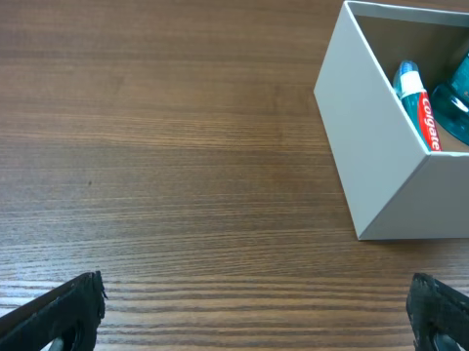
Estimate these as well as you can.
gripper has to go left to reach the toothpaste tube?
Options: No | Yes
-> No
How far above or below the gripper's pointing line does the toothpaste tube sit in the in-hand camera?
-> 1.9cm up
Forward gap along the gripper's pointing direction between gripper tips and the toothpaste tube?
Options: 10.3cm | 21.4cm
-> 21.4cm
